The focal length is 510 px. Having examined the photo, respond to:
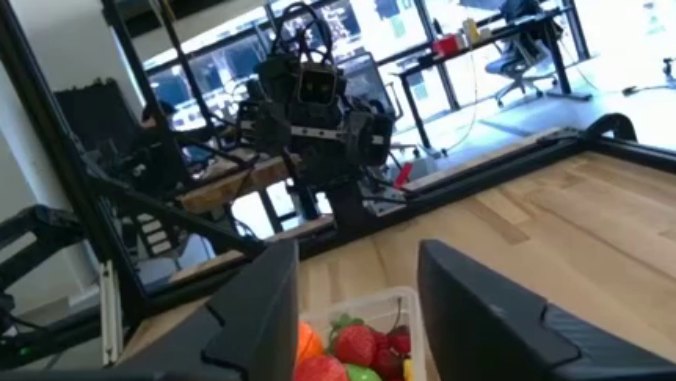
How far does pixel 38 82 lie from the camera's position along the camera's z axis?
0.694 m

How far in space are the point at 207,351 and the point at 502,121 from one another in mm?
4251

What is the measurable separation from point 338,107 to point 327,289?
22.5cm

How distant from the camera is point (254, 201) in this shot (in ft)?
6.762

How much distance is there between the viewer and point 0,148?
11.736 ft

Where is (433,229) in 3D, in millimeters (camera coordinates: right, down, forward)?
(129, 53, 701)

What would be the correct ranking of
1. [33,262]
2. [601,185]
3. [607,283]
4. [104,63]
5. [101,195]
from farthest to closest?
[104,63] > [33,262] > [101,195] > [601,185] > [607,283]

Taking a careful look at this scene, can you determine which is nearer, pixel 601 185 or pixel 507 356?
pixel 507 356

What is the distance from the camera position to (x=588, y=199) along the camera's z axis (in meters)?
0.613

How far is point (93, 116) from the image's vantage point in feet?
13.700

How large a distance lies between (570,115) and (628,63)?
1053 mm

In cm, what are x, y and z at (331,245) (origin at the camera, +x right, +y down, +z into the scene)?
(-1.0, 8.1, 76.6)

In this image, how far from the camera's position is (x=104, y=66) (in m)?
4.085

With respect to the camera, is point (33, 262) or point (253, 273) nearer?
point (253, 273)

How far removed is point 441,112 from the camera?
4350 millimetres

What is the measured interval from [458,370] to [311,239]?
69.1 cm

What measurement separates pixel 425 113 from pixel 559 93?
3.568 ft

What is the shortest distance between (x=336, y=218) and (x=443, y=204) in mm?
162

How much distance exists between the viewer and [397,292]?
42.9 cm

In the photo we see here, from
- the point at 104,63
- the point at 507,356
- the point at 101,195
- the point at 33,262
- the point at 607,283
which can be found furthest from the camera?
the point at 104,63

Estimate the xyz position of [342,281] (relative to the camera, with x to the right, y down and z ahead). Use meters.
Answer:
(0.005, 0.114, 0.650)

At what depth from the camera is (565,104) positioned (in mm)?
3879

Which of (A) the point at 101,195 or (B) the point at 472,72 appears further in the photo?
(B) the point at 472,72
